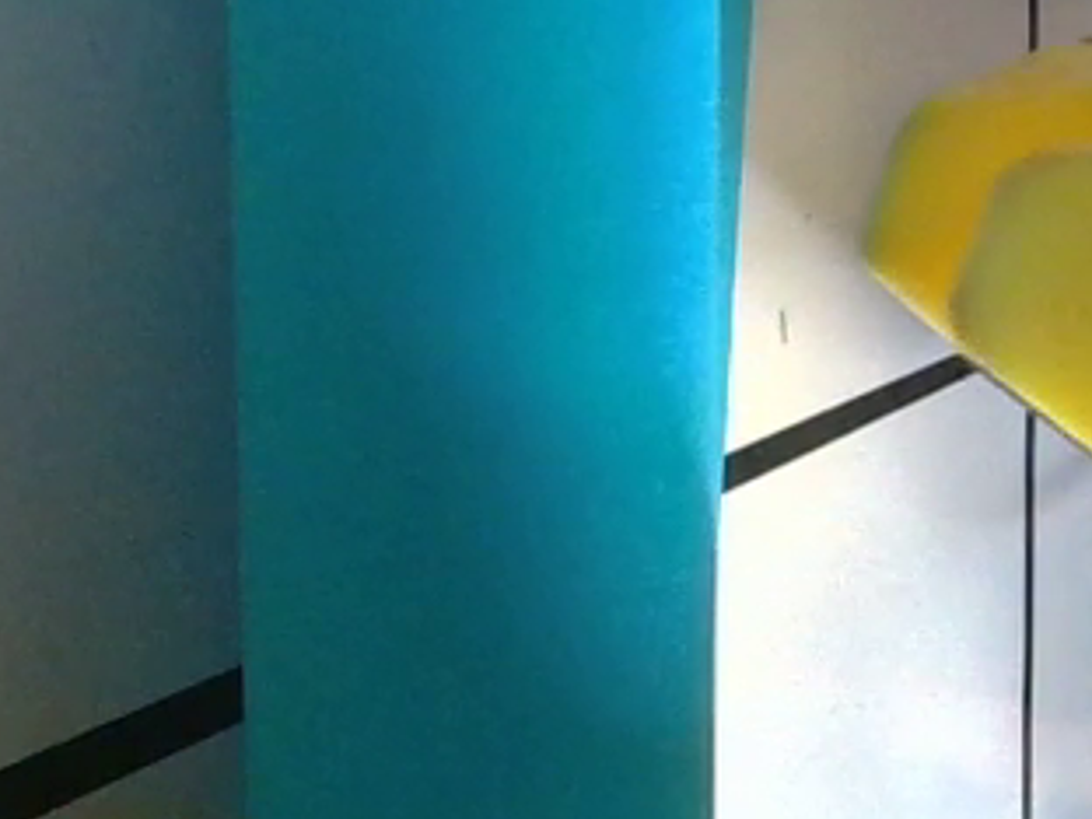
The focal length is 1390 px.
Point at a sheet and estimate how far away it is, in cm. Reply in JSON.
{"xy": [463, 418], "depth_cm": 5.9}
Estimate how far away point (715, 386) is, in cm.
6.6
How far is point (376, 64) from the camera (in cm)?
5.8
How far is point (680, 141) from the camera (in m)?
0.062
